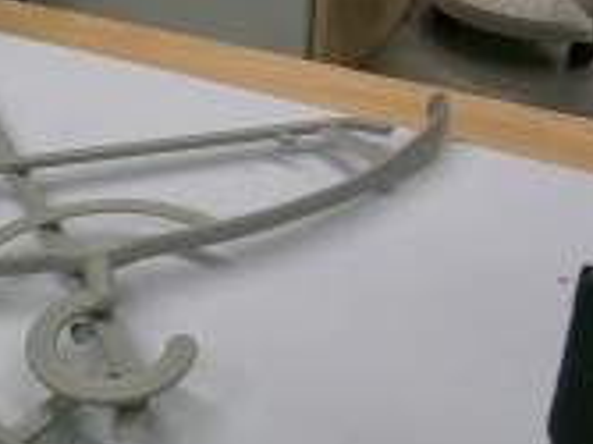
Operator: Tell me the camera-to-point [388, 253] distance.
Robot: 37.2 cm
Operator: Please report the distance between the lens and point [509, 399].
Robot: 30.8 cm
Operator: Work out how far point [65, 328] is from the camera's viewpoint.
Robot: 31.9 cm
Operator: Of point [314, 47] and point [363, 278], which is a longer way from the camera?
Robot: point [314, 47]
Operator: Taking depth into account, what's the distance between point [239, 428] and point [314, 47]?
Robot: 139.9 cm
